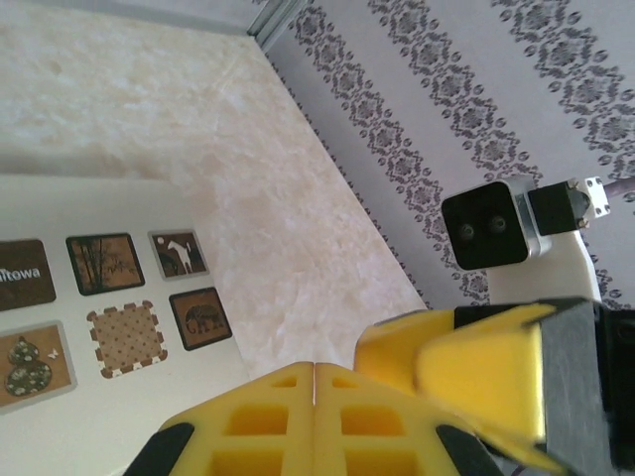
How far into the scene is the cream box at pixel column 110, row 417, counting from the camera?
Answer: 204mm
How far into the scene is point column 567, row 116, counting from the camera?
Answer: 526mm
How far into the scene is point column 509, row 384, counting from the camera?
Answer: 114mm
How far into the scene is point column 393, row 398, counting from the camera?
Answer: 73mm
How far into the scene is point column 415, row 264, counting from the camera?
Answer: 707mm
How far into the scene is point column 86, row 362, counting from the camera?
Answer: 208mm
